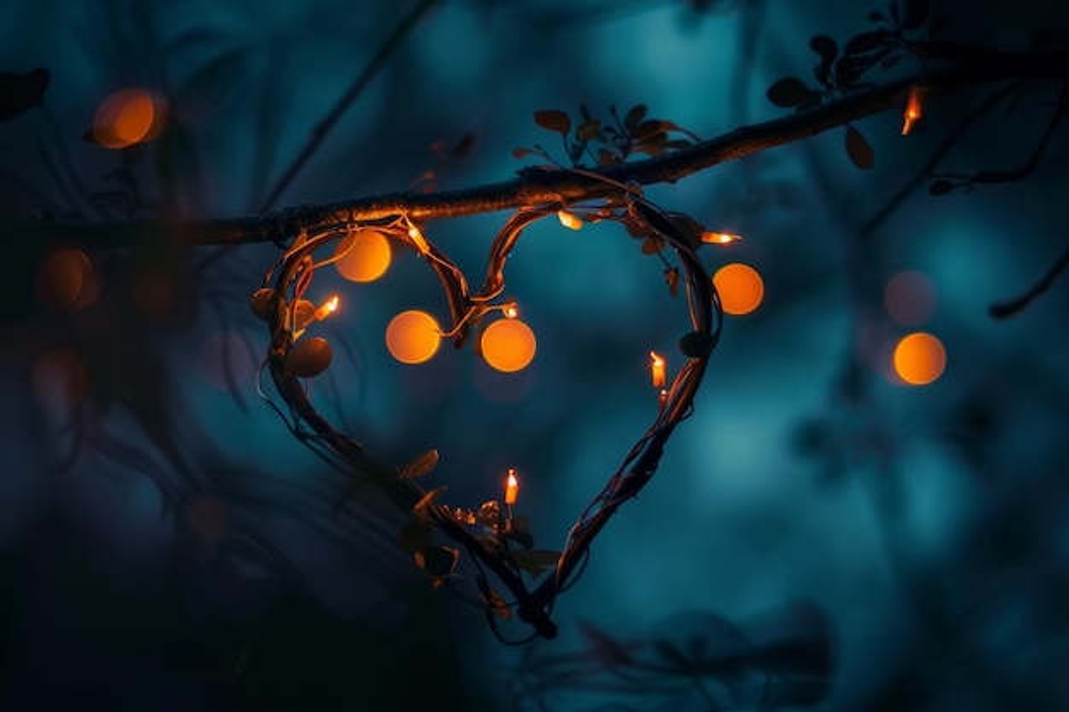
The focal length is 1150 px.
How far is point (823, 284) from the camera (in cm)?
60.8
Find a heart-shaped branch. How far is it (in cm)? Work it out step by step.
Position in the image: (468, 315)
Endpoints: (277, 390), (694, 393)
Apparent span = √((694 − 277)² + (393 − 390)²) = 417 px
Physical span ≈ 18.5 cm
Depth = focal length × physical span / apparent span = 1150 × 18.5 / 417 = 51.0 cm
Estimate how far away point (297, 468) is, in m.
0.603
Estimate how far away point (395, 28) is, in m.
0.617
